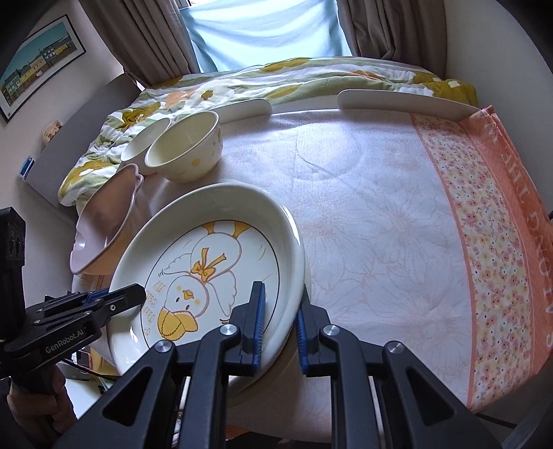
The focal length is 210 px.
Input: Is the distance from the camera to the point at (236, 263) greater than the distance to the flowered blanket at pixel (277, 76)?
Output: no
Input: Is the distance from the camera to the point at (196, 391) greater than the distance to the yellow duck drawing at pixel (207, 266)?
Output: no
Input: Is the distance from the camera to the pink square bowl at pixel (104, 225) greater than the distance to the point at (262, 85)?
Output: no
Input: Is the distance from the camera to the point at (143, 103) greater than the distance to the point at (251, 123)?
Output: yes
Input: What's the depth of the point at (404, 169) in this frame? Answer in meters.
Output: 0.200
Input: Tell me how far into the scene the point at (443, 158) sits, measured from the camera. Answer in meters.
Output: 0.195
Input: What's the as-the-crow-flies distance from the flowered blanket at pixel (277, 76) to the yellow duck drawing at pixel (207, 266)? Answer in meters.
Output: 0.982
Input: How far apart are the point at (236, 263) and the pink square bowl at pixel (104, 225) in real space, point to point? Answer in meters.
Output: 0.281
